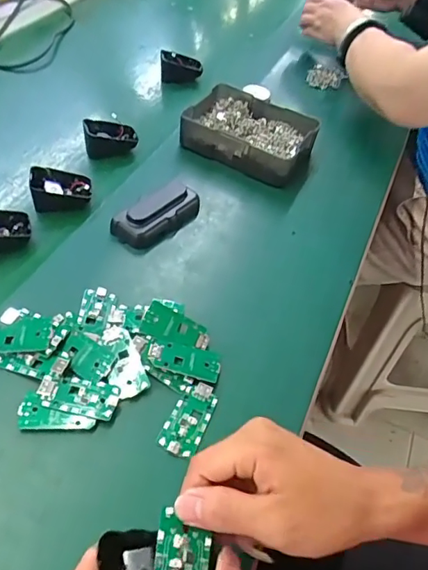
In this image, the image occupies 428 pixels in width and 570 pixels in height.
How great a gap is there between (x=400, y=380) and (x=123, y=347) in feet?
3.957

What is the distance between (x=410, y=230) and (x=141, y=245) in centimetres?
51.6

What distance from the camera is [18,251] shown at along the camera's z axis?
0.525m

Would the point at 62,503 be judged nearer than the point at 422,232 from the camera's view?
Yes

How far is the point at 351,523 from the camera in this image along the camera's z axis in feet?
0.936

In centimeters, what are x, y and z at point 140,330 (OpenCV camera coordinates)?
(-6.7, 4.1, 44.9)

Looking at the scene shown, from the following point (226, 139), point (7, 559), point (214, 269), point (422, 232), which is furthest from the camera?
point (422, 232)

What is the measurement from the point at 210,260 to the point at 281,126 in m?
0.250

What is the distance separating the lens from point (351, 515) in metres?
0.285

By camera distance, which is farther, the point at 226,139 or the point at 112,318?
the point at 226,139

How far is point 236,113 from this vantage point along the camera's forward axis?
0.691 meters

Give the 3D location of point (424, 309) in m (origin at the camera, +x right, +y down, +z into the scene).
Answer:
(0.400, 0.047, 0.944)

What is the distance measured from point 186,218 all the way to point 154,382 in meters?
0.213

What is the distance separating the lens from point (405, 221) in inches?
32.67

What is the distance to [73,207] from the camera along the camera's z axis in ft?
1.857

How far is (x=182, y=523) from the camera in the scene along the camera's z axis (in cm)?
29.2

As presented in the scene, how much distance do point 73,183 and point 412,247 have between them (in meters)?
0.577

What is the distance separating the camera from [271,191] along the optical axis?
62.0cm

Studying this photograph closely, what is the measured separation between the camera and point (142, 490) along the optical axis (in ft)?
1.219

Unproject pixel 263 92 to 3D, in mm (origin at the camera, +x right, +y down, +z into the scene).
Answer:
(72, -282, 711)

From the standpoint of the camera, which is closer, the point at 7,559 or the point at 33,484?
the point at 7,559

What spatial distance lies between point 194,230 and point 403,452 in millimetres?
893

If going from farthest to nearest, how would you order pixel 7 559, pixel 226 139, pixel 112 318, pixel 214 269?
pixel 226 139 > pixel 214 269 > pixel 112 318 > pixel 7 559
